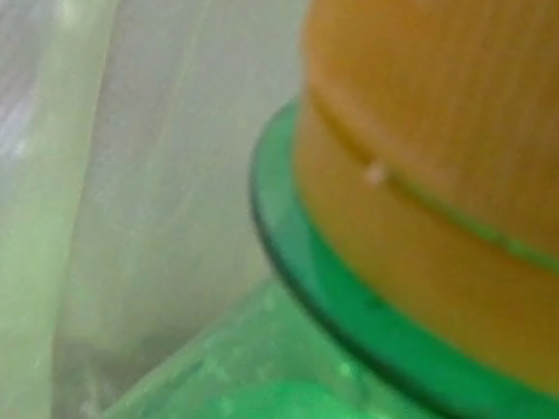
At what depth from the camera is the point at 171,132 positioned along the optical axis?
0.17m

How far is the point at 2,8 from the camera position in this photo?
0.12 m

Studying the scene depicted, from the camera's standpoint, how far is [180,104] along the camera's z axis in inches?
6.20

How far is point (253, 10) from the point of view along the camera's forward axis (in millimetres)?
140

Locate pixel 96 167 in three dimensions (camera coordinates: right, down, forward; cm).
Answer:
(-3.9, -0.9, 16.7)

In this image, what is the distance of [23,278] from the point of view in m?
0.19

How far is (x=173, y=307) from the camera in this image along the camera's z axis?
0.829 feet

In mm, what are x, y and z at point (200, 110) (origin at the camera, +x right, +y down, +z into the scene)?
(-16, -21, 160)

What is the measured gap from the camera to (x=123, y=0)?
0.424 ft

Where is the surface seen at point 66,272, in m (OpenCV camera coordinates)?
(-0.055, 0.016, 0.203)

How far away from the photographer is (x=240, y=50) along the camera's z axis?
5.82 inches

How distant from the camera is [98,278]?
0.709 ft

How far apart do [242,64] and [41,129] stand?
40 millimetres
